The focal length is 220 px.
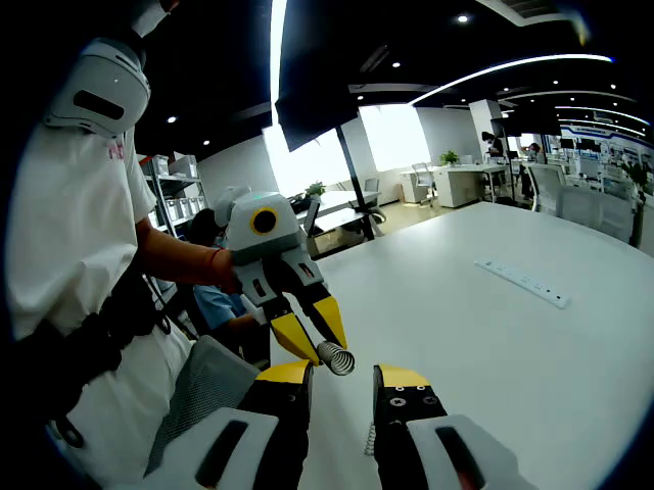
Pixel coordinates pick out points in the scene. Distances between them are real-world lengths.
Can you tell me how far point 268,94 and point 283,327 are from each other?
12.899ft

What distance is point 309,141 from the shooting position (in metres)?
0.998

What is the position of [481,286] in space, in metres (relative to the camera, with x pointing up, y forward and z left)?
(-0.059, 0.423, -0.341)

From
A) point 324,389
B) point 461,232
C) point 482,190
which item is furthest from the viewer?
point 482,190

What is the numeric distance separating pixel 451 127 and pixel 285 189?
14.783 ft

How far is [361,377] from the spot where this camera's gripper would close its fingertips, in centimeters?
23.8

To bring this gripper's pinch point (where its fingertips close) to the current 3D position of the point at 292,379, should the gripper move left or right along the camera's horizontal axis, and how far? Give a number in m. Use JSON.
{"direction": "left", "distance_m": 0.023}

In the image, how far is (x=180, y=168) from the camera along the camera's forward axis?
2244mm

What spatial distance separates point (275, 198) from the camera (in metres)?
0.195

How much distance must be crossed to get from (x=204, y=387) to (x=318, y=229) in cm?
81.8

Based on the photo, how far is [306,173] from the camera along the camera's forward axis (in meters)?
4.121

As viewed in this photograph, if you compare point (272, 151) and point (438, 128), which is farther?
point (438, 128)

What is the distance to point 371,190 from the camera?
2662mm

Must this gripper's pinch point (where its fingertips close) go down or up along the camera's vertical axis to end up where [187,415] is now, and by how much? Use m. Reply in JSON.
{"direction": "down", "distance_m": 0.150}

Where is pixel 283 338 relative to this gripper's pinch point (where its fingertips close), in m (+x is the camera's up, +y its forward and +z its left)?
(0.003, 0.030, 0.044)

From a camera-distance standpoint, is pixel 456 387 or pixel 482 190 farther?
pixel 482 190

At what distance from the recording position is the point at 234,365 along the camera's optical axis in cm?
32.5

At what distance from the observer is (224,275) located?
0.825ft

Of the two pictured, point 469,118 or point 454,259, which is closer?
point 454,259

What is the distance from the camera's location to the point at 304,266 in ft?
0.717

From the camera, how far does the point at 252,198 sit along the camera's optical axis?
0.194 m

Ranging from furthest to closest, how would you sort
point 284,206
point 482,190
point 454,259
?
point 482,190
point 454,259
point 284,206

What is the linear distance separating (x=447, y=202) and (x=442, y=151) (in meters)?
2.017

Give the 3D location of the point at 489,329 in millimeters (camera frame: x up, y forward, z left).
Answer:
(-125, 310, -282)

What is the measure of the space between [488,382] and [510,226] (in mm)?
697

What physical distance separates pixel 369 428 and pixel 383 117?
5.275 m

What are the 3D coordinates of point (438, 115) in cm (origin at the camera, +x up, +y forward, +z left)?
(369.9, 415.0, -262.2)
